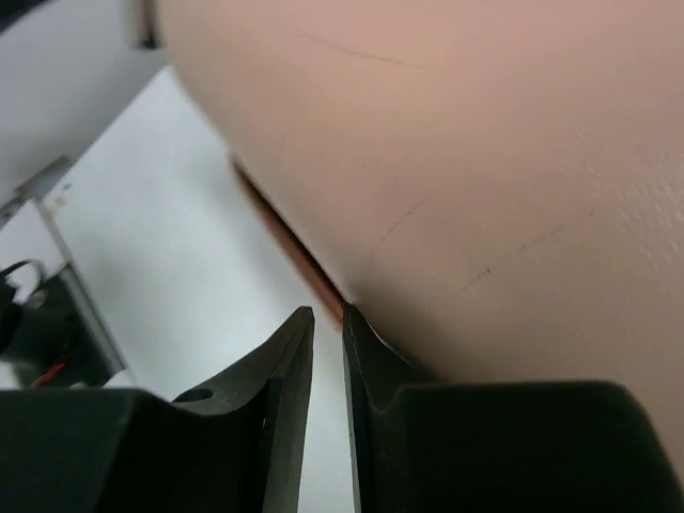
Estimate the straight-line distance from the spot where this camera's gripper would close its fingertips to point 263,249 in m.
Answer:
0.261

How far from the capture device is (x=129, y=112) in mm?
618

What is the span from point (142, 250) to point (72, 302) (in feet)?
0.341

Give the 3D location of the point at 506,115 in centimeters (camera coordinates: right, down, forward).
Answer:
(3.4, -3.0, 8.7)

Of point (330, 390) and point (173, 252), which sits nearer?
point (330, 390)

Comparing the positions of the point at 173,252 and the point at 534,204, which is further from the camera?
the point at 173,252

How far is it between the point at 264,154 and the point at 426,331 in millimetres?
84

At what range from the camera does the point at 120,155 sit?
577 mm

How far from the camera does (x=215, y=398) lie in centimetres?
7.1

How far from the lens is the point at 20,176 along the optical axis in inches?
25.69

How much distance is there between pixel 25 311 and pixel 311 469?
33.9 cm

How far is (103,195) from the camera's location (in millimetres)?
552

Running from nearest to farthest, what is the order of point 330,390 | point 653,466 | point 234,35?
point 653,466 → point 234,35 → point 330,390

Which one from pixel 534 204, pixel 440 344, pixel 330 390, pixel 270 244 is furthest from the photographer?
pixel 270 244

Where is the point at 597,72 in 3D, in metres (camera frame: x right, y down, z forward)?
(0.047, -0.035, 0.078)

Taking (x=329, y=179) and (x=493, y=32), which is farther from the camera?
(x=329, y=179)

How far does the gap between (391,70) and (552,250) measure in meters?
0.056

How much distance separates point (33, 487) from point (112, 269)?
0.510 metres

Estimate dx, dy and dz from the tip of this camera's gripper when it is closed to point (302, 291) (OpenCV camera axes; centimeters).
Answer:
(-3.0, 0.8, 21.2)

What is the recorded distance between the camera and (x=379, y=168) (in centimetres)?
10.9

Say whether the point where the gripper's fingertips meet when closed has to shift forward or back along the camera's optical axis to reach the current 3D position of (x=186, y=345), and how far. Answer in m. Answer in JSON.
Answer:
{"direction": "forward", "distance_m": 0.240}

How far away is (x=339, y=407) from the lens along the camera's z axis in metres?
0.306

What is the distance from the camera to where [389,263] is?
0.116 m

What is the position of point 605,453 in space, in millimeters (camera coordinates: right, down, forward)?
(19, 14, 30)

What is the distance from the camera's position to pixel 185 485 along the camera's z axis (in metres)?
0.042

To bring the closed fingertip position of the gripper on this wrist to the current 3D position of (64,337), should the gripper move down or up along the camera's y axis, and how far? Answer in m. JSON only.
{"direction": "down", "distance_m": 0.064}

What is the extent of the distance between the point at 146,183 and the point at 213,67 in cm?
41.7
